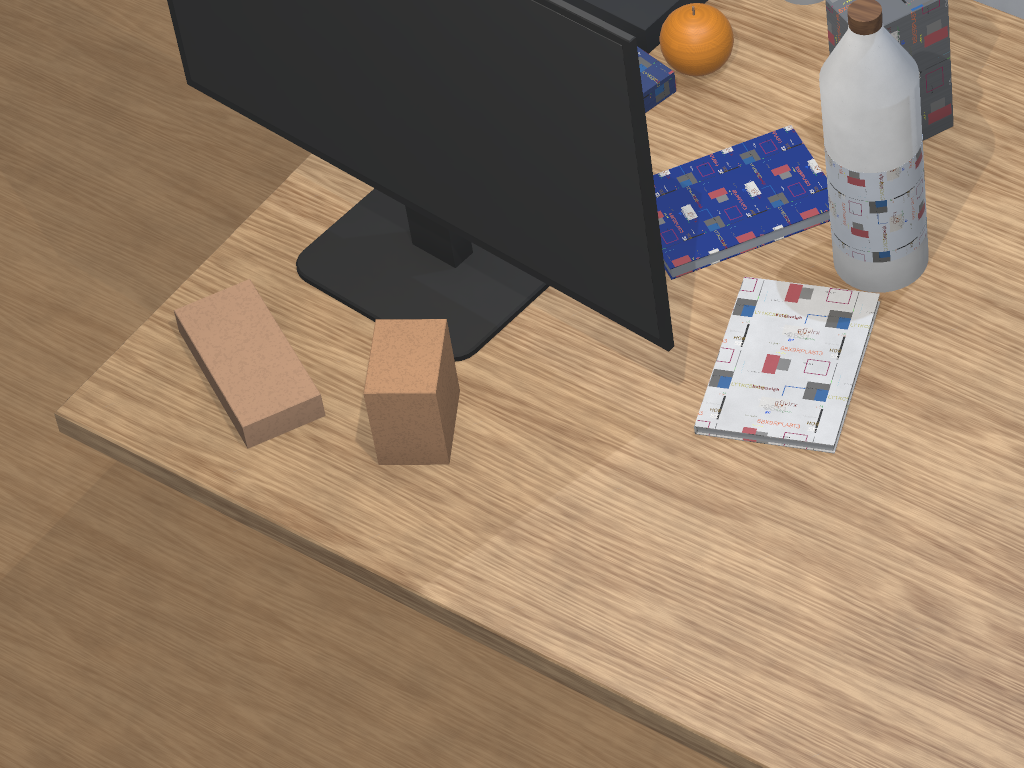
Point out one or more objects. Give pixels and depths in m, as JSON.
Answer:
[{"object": "monitor", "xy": [454, 151], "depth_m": 3.527}, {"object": "bottle", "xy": [874, 156], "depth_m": 3.487}]

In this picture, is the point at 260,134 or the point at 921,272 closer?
the point at 921,272

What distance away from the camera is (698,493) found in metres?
3.479

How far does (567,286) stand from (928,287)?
0.340m

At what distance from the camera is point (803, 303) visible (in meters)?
3.603

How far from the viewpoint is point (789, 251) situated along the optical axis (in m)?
3.665

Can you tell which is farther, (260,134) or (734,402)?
(260,134)

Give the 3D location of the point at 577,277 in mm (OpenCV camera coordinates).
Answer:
(59, -95, 3519)

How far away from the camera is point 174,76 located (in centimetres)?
511.7

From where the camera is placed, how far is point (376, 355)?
11.490ft

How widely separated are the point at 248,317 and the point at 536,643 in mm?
468

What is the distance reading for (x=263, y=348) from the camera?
11.864 ft

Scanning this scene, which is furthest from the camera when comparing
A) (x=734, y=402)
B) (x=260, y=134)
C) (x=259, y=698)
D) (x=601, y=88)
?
(x=260, y=134)

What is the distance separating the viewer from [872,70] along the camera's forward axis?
343.4cm

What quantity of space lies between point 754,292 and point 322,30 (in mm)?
464

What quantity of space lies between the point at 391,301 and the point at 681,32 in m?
0.401

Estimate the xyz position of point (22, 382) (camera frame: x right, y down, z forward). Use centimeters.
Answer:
(-59.5, -0.2, 477.9)

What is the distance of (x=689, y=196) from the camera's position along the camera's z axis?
145.97 inches
